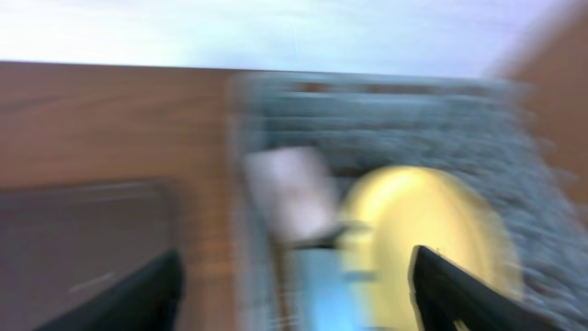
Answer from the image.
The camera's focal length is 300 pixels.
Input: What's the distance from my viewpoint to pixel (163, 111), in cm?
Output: 47.3 cm
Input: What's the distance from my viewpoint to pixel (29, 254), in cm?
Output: 34.1 cm
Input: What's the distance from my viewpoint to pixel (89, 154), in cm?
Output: 41.7 cm
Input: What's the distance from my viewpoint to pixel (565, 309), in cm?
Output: 38.3 cm
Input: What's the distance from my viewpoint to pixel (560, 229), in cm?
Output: 44.0 cm
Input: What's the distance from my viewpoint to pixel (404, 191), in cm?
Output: 37.4 cm
